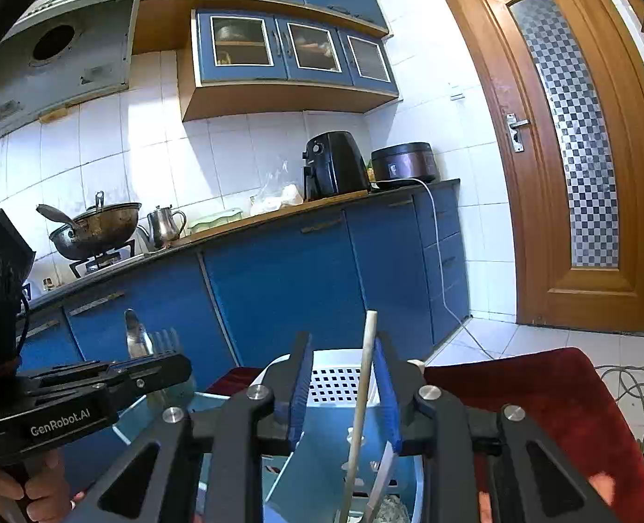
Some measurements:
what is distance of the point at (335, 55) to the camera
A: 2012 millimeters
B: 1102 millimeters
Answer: B: 1102 millimeters
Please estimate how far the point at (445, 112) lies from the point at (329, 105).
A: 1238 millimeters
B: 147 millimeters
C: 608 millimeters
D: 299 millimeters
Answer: C: 608 millimeters
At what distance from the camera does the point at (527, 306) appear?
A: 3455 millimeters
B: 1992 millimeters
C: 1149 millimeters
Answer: C: 1149 millimeters
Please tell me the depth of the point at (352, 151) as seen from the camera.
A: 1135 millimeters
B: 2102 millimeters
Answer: A: 1135 millimeters
